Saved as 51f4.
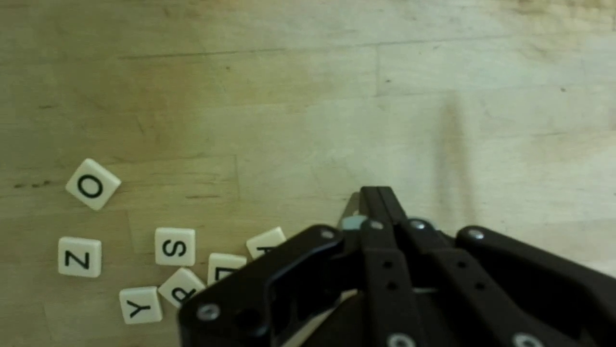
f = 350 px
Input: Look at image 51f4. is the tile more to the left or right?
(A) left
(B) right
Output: A
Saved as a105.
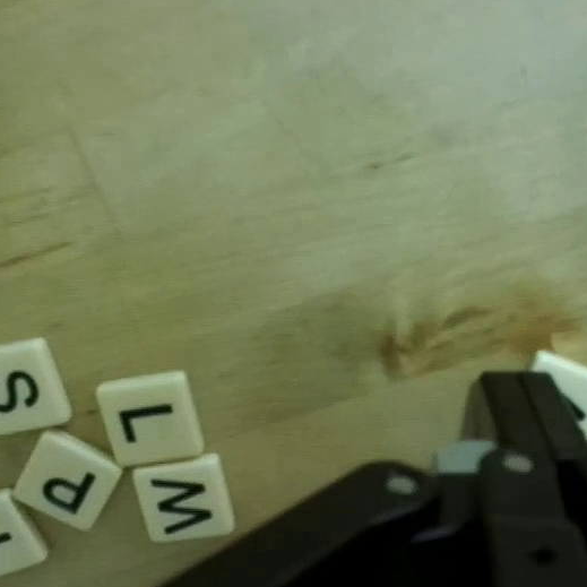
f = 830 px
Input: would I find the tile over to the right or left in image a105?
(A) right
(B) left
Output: B
